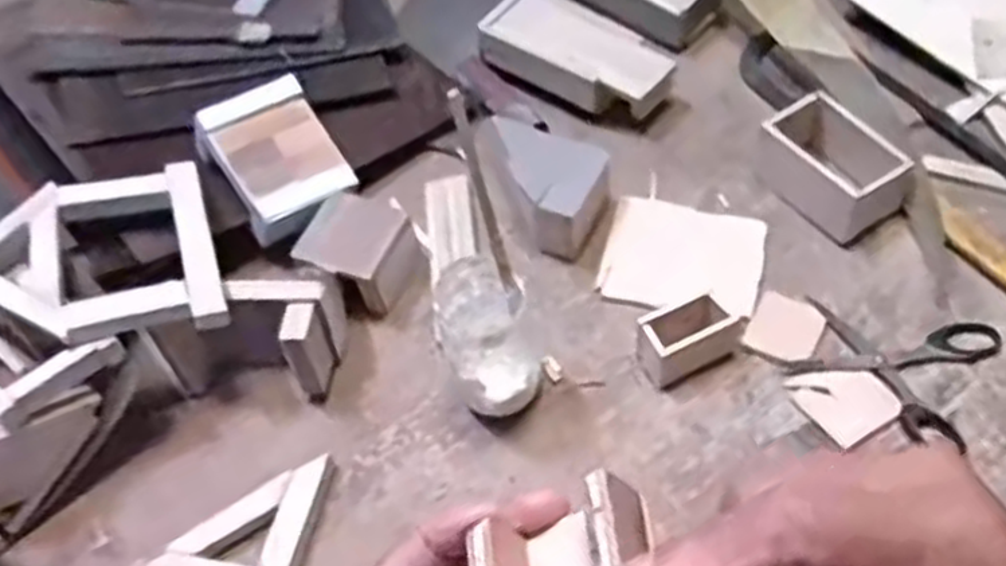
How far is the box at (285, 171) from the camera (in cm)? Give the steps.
Opposite edges: (220, 102), (300, 232)
Actual size: about 11.4 cm
Apparent size = sqrt((300 - 220)^2 + (232 - 102)^2) = 153 px
Focal length: about 920 px
Distance = focal length * actual size / apparent size = 920 * 11.4 / 153 = 68.5 cm
